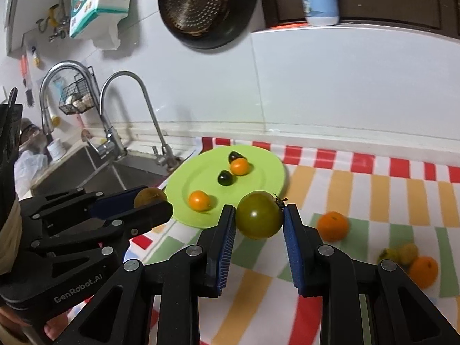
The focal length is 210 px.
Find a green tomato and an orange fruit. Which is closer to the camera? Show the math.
Green tomato: pixel (259, 214), depth ≈ 10.6 cm
Orange fruit: pixel (333, 226), depth ≈ 24.2 cm
Comparison: 10.6 < 24.2
Closer to the camera: green tomato
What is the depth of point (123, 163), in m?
0.566
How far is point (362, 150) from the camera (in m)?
0.369
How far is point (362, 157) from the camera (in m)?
0.369
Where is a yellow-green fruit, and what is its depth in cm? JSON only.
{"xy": [403, 254], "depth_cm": 19.1}
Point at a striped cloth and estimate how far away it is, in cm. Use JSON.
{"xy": [428, 191], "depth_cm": 27.8}
